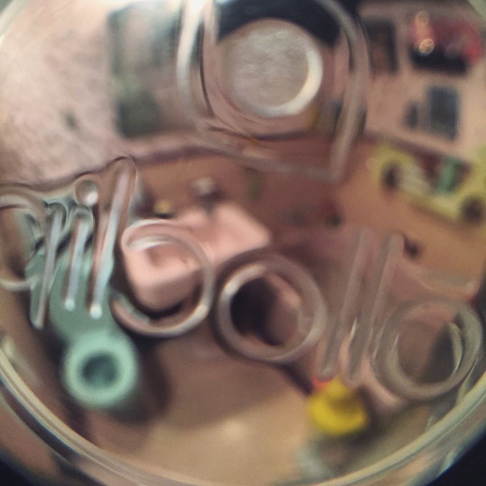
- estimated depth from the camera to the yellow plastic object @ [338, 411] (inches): 8.8
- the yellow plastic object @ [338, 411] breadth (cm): 2.0
